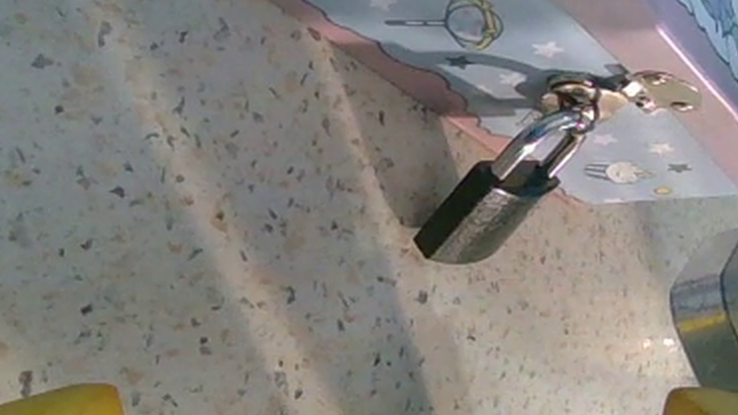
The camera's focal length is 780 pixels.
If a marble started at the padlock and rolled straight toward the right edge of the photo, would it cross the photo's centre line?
no
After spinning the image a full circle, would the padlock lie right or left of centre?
right
